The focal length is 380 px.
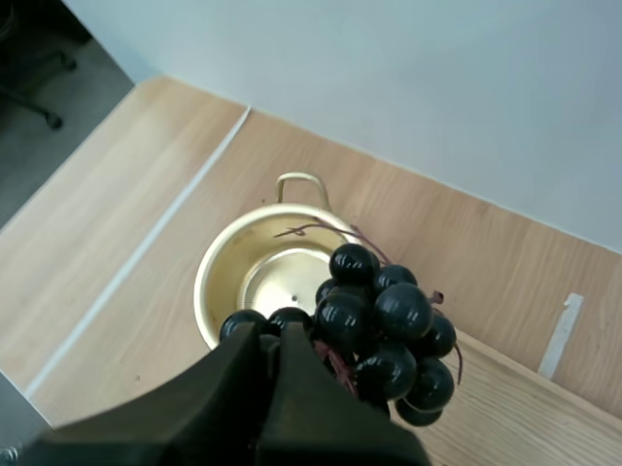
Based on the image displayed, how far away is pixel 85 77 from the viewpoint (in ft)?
6.035

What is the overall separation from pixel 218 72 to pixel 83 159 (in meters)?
0.251

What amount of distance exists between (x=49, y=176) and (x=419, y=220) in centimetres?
175.0

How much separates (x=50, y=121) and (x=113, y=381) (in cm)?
177.1

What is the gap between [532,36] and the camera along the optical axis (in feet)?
0.770

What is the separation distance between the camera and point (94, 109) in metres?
1.728

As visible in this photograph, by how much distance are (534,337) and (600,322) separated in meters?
0.059

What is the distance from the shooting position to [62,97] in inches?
71.12

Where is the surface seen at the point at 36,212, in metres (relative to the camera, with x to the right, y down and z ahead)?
(-0.400, -0.036, 0.539)

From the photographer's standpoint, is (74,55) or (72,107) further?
(74,55)

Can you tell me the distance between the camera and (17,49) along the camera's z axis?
2035 millimetres

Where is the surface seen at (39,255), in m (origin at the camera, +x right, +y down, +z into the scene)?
(-0.370, 0.026, 0.504)

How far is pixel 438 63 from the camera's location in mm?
293

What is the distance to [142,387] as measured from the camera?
0.399m

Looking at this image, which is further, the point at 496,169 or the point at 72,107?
the point at 72,107

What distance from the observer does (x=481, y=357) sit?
0.339 meters

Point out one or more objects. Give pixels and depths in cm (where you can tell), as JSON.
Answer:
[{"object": "pot", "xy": [265, 277], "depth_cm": 41.5}, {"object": "grapes", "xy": [378, 330]}]

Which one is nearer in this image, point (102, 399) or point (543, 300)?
point (543, 300)
